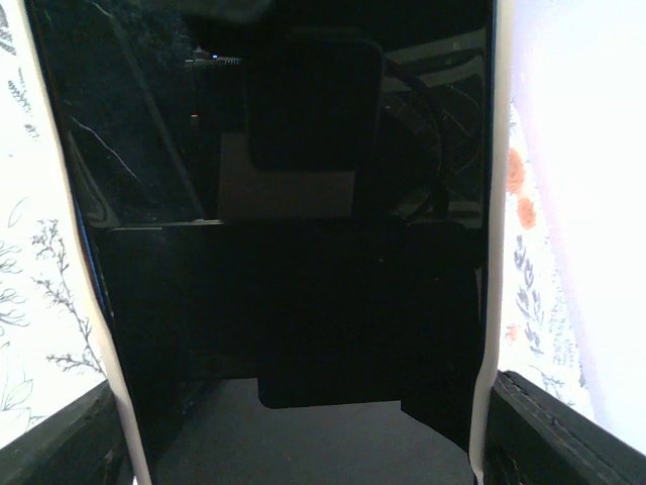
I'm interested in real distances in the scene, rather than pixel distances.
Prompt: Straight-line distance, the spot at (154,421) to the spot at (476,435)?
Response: It comes to 6.3 centimeters.

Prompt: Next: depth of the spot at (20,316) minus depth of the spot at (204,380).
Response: The spot at (20,316) is 8.7 centimeters farther back.

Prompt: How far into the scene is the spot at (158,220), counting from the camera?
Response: It's about 6.9 centimeters away.

